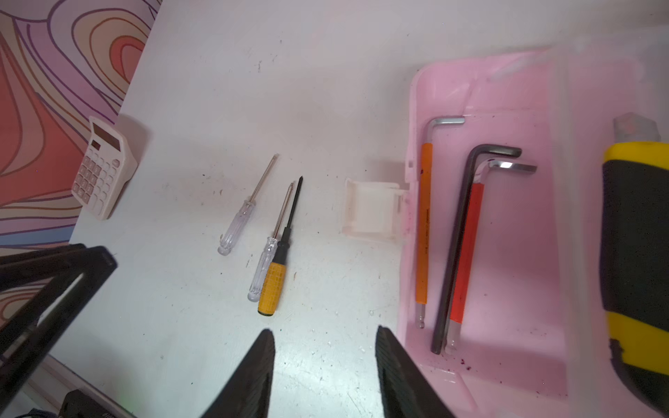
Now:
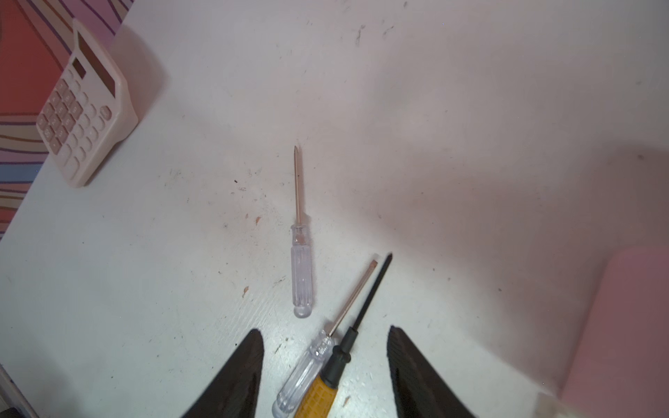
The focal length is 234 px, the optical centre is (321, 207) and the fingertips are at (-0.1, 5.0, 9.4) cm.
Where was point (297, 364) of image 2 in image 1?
[259, 266]
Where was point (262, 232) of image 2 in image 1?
[225, 197]
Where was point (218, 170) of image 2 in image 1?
[192, 172]
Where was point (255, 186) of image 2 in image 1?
[216, 172]
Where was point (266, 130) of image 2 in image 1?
[217, 138]
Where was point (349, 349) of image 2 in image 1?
[287, 239]
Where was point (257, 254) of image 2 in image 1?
[224, 211]
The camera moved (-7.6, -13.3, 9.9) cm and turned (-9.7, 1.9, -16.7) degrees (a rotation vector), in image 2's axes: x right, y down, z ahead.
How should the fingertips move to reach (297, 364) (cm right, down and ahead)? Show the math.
Match in image 1: (259, 266)
Lens distortion: small
Corrected for the turn = (259, 266) rotated by (9.7, -1.9, 16.7) degrees = (244, 205)
Shift in y = 205 - 364 = -159 px
Pixels from centre = 205 - 207 = -2 px
Depth = (focal length · move down - pixels from centre · move ahead) / shift = (234 · (-13.3) - (-2) · 9.9) / (-159) = (-3112.2 - (-19.8)) / (-159) = -3092.4 / (-159) = 19.4 cm
Right of the camera ≈ -2.0 cm
Down from the camera ≈ 12.1 cm
Offset = (right, down, depth) - fingertips = (-2.0, 12.1, 19.4) - (-0.1, 5.0, 9.4) = (-1.9, 7.1, 10.0) cm
If I closed now, would that point be between the fingertips? no
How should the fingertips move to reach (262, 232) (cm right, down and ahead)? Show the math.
Match in image 1: (225, 197)
Lens distortion: small
Corrected for the turn = (225, 197) rotated by (9.7, -1.9, 16.7) degrees = (226, 127)
Shift in y = 127 - 232 = -105 px
Pixels from centre = 127 - 207 = -80 px
Depth = (focal length · move down - pixels from centre · move ahead) / shift = (234 · (-13.3) - (-80) · 9.9) / (-105) = (-3112.2 - (-792)) / (-105) = -2320.2 / (-105) = 22.1 cm
Right of the camera ≈ -5.5 cm
Down from the camera ≈ 2.1 cm
Offset = (right, down, depth) - fingertips = (-5.5, 2.1, 22.1) - (-0.1, 5.0, 9.4) = (-5.4, -2.9, 12.7) cm
If I closed now, would that point be between the fingertips? no
